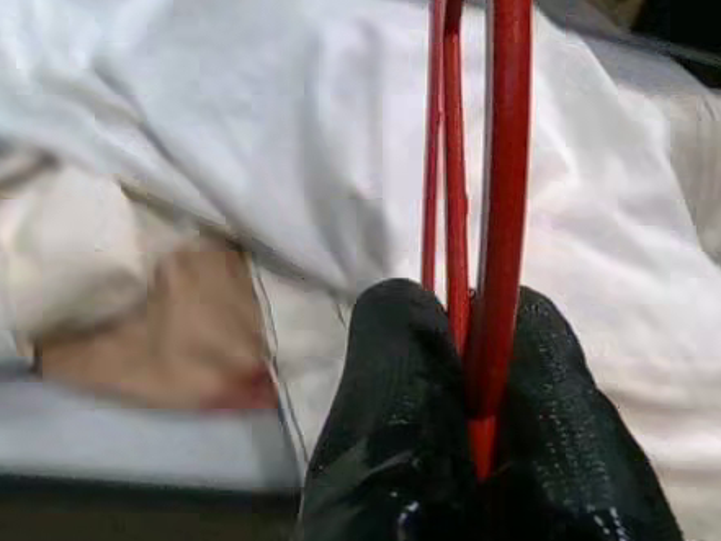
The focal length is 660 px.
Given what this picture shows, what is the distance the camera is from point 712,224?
350 mm

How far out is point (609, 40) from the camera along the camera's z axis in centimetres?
88.0

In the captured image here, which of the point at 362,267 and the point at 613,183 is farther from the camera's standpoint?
the point at 613,183

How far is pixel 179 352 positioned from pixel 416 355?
0.199m

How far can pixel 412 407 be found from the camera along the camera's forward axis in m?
0.062

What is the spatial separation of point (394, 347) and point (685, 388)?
9.46 inches

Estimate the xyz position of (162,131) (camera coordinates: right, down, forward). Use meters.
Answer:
(-0.088, -0.062, 0.306)

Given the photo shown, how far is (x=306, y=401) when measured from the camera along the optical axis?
241 mm

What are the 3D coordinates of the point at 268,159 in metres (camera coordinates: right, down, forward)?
(-0.040, -0.048, 0.296)

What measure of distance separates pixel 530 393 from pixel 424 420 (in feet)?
0.039

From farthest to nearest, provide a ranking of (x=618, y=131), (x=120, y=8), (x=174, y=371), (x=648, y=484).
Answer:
(x=120, y=8), (x=618, y=131), (x=174, y=371), (x=648, y=484)

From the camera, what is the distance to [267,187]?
0.290 metres

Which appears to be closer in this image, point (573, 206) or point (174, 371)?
point (174, 371)

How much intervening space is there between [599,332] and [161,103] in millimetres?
221

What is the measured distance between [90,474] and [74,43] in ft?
0.909

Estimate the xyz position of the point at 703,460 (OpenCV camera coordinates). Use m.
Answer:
(0.140, 0.078, 0.259)

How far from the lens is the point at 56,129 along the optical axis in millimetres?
315

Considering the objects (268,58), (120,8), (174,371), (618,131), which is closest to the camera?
(174,371)

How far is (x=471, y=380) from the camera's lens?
0.067 m

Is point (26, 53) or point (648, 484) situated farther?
point (26, 53)

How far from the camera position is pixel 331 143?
0.967 ft

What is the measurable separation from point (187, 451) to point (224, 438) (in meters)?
0.013

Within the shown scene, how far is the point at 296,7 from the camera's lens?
1.020 feet
